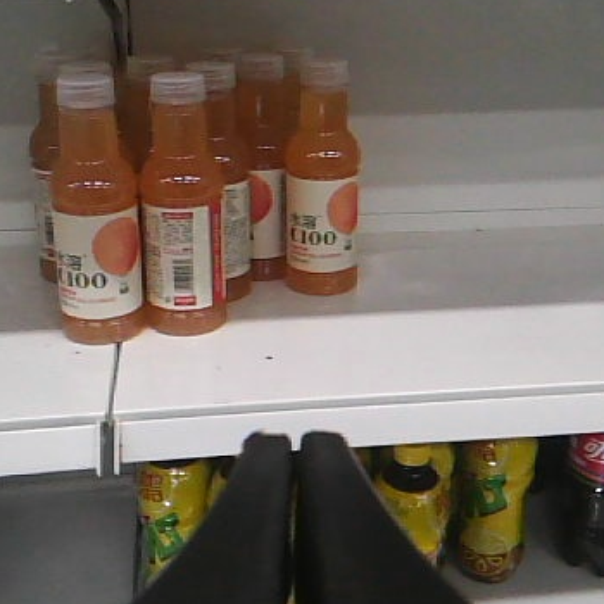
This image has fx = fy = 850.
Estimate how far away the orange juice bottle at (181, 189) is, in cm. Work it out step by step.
Physical size ≈ 19.7 cm
Edge pixels: (180, 73), (184, 333)
Size in the image = √((184 - 180)² + (333 - 73)²) = 260 px
Distance from the camera = focal length · physical size / size in the image = 850 · 19.7 / 260 = 64.4 cm
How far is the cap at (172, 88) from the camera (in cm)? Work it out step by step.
Physical size ≈ 3.8 cm
Edge pixels: (151, 88), (204, 88)
Size in the image = 204 - 151 = 53 px
Distance from the camera = focal length · physical size / size in the image = 850 · 3.8 / 53 = 60.9 cm
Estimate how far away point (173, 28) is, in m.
0.813
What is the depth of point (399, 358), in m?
0.643
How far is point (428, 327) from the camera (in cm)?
69.3
